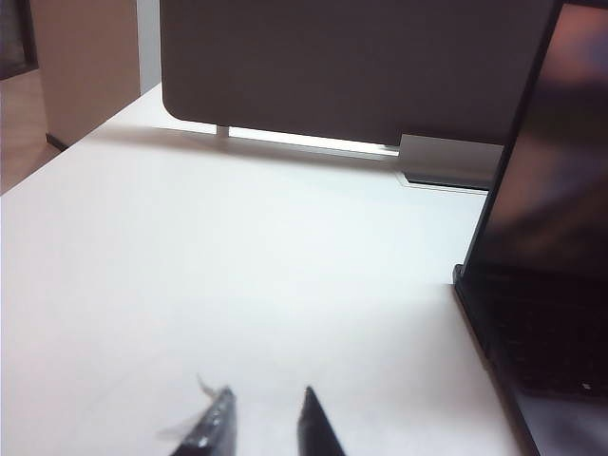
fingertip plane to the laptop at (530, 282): 27.5 cm.
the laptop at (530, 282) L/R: Right.
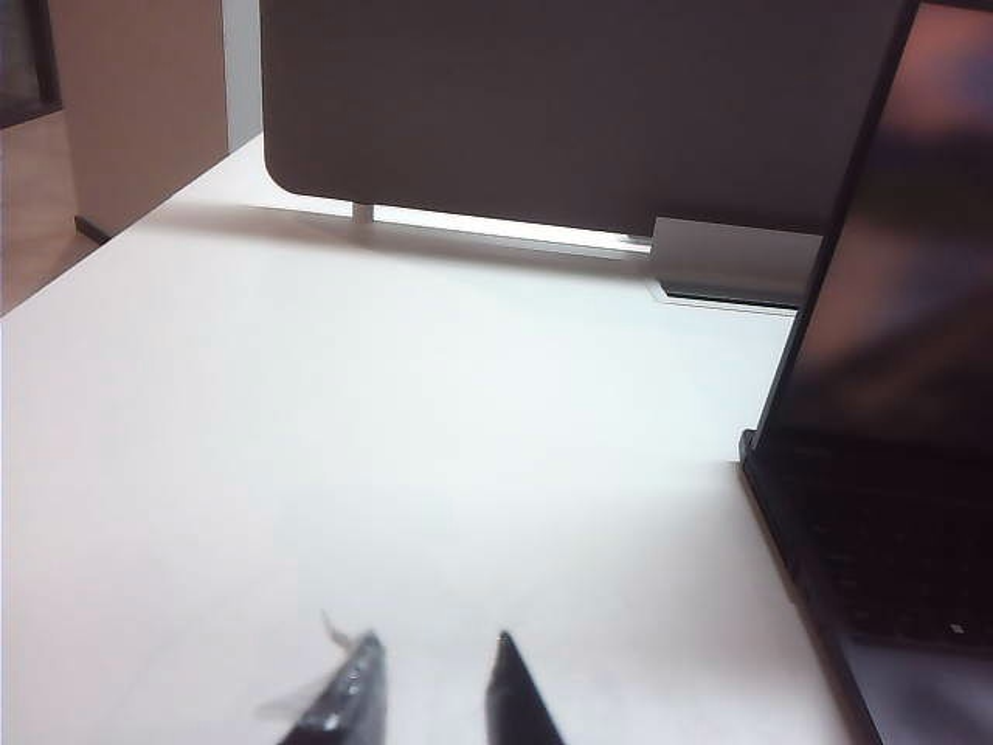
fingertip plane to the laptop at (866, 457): 27.6 cm.
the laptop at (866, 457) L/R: Right.
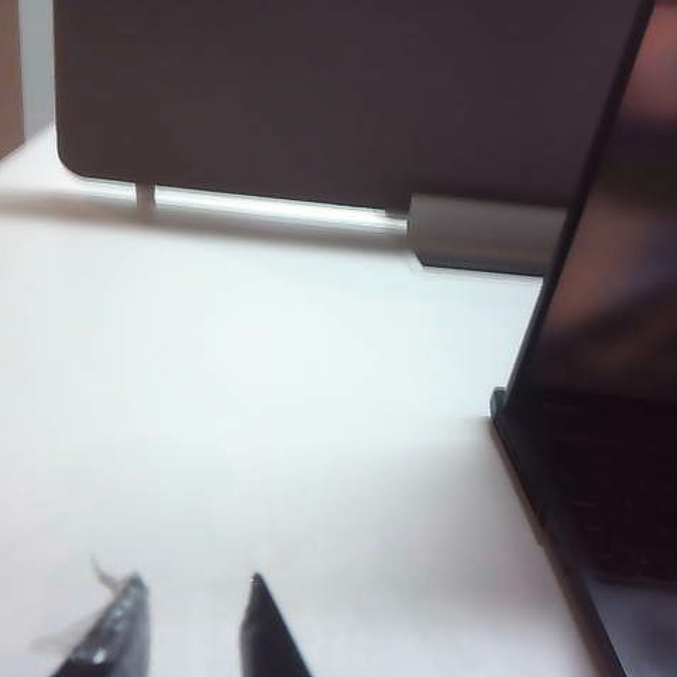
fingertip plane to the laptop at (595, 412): 27.2 cm.
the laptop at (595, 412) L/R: Right.
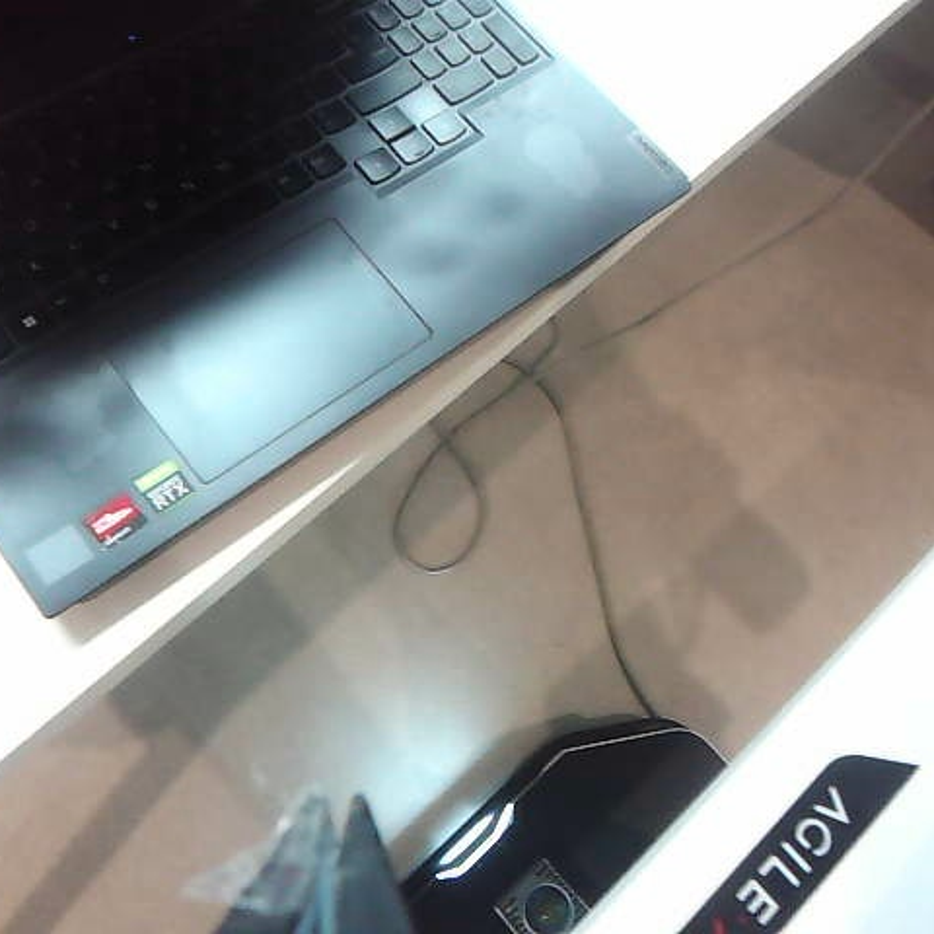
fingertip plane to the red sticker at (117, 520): 22.8 cm.
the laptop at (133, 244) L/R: Left.
